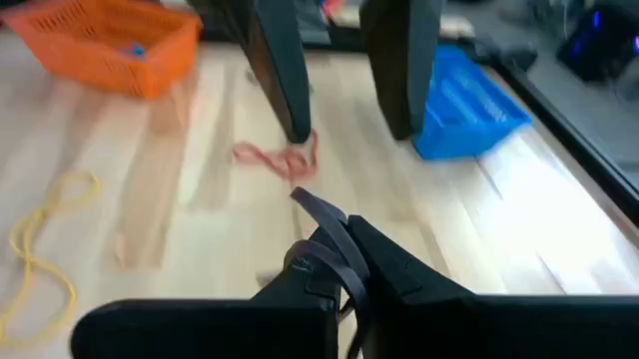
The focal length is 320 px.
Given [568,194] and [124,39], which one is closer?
[568,194]

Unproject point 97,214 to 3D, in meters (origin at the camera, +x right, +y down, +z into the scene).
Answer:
(-0.170, 0.029, 0.249)

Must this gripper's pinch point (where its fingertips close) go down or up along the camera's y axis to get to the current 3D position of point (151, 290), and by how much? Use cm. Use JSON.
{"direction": "down", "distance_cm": 5.8}

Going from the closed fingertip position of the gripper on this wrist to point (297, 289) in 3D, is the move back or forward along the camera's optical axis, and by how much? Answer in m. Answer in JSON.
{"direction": "back", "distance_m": 0.049}

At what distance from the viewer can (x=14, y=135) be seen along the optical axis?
288 mm

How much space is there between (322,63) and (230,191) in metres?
0.260

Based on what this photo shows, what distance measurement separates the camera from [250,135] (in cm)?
33.6

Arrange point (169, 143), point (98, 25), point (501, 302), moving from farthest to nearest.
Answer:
1. point (98, 25)
2. point (169, 143)
3. point (501, 302)

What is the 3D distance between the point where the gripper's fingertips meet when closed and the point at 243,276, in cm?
15.0

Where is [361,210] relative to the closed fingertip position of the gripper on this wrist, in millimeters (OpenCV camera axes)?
(29, 12, 181)

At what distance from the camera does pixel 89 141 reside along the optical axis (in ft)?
0.974

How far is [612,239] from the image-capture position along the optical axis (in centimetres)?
31.2

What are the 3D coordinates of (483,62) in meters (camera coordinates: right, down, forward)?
(0.268, -0.185, 0.521)

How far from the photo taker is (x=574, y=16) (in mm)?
2947

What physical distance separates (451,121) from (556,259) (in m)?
0.194

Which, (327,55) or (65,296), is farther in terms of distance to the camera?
(327,55)

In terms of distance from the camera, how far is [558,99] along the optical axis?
232.9cm

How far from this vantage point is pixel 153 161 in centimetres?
29.3

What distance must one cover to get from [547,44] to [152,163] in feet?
12.367

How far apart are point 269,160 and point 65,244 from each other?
171mm

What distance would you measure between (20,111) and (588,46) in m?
3.416

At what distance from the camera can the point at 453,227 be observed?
0.294 metres

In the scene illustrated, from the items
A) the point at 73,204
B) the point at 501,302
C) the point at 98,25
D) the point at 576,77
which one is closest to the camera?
the point at 501,302

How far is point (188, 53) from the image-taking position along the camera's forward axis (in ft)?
1.231

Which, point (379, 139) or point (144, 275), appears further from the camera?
point (379, 139)

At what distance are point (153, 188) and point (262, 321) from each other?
0.894 ft

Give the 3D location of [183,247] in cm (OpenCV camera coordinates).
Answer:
(-10.0, 5.3, 24.1)
